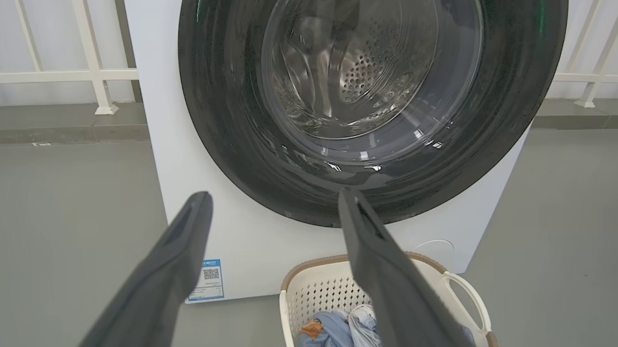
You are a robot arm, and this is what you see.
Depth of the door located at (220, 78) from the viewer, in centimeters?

It's 36.3 cm away.

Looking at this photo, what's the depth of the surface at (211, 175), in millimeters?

Maybe 446 mm.

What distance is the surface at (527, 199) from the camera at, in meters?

The surface at (527, 199) sits about 1.004 m away.

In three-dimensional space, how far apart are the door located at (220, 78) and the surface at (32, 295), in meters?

~0.605 m

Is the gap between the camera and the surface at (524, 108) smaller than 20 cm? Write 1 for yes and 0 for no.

0

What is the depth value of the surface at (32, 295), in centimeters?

Its depth is about 59.2 cm.

